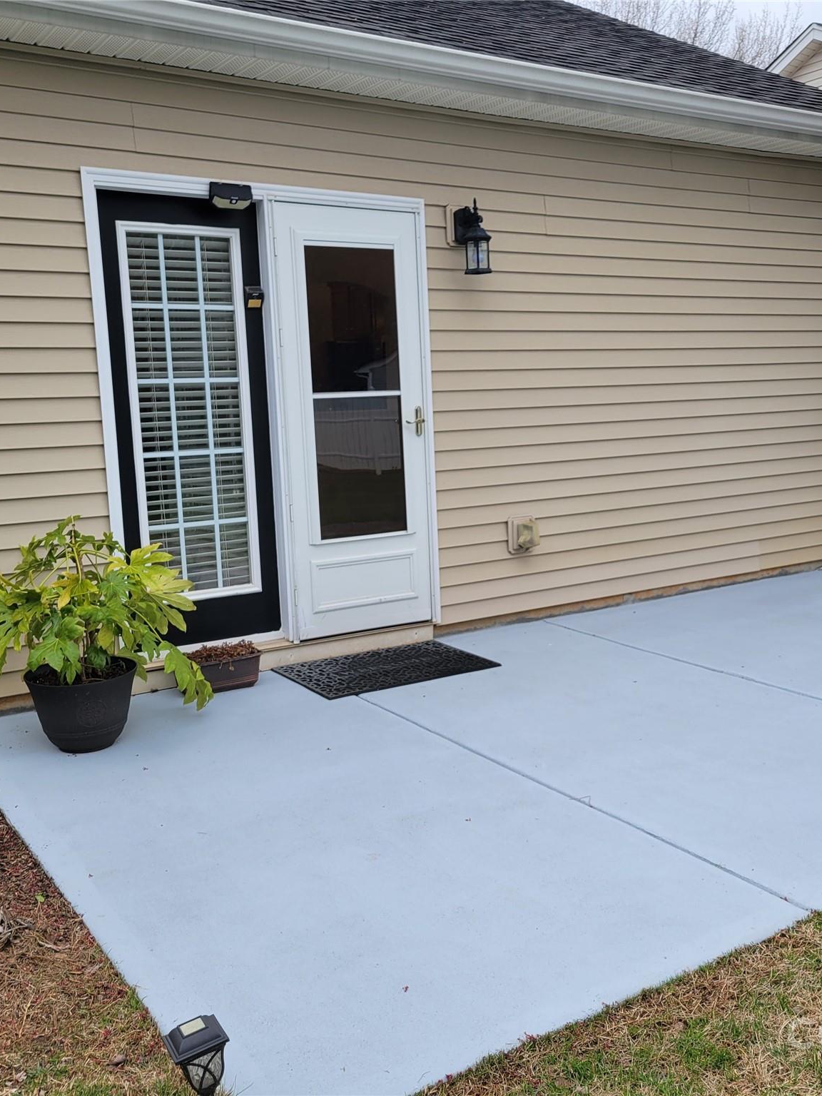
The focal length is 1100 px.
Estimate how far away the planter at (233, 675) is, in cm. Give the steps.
Opposite edges: (201, 674), (260, 662)
Physical size ≈ 26.8 cm
Size in pixels = √((260 − 201)² + (674 − 662)²) = 60 px
Distance = focal length × physical size / size in pixels = 1100 × 26.8 / 60 = 491.3 cm
